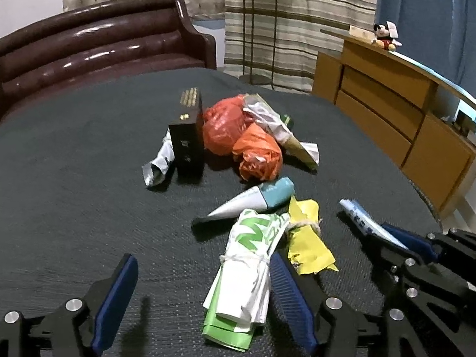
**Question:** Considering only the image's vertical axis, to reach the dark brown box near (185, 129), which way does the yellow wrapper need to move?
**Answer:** Up.

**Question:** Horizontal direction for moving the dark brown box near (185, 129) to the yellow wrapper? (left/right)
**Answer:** Right.

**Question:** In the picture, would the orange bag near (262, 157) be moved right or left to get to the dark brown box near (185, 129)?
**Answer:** Left.

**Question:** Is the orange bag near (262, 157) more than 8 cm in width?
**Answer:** No.

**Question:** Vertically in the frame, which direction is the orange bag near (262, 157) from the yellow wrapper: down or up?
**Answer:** Up.

